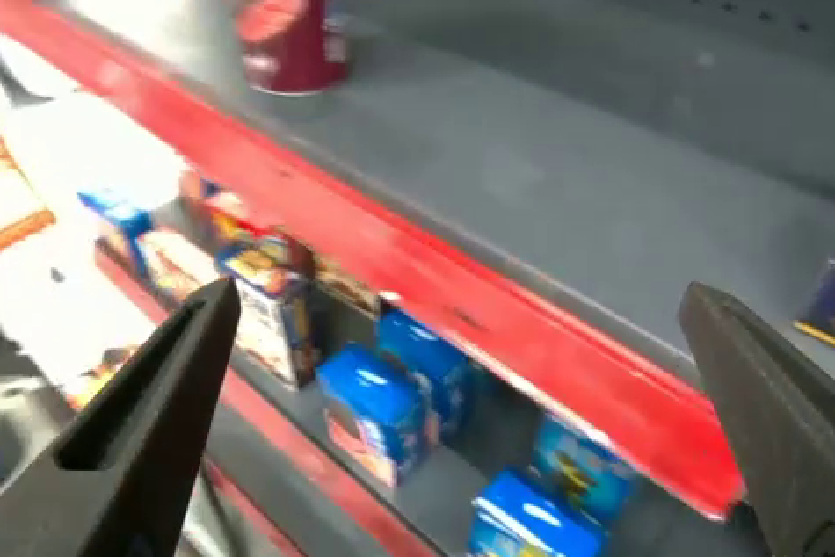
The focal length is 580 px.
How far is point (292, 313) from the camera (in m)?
0.618
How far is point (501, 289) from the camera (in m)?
0.248
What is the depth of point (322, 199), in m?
0.301
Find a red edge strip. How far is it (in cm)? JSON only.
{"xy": [338, 484], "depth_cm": 63.6}
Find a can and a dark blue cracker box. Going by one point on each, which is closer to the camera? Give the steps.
Can: pixel (290, 28), depth ≈ 32.2 cm
Dark blue cracker box: pixel (537, 542), depth ≈ 44.3 cm
Compare the depths: 32.2 < 44.3
Closer to the camera: can
